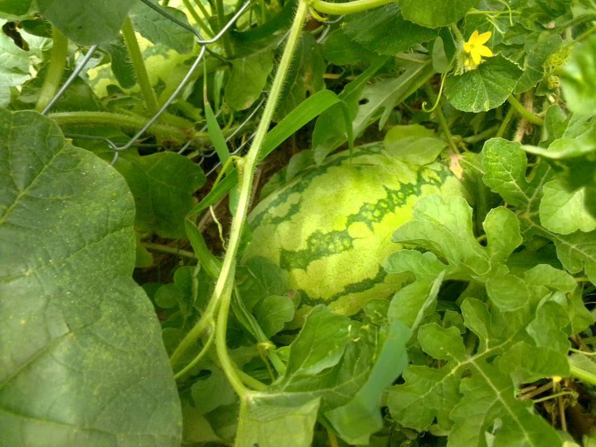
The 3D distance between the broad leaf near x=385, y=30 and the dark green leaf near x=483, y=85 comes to 13.1 cm.
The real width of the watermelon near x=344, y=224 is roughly 18.8 cm.
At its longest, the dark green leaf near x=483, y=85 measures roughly 9.0 cm.
